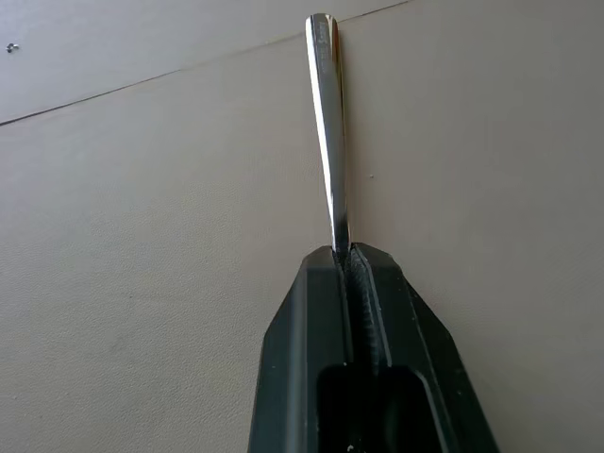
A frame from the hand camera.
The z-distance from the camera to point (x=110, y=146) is 0.14 m.
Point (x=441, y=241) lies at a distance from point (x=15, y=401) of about 0.12 m.
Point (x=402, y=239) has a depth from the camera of 0.10 m.
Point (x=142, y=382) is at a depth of 0.10 m.
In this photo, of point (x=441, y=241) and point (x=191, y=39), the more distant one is point (x=191, y=39).
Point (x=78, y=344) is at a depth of 0.11 m.
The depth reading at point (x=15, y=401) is 0.10 m.
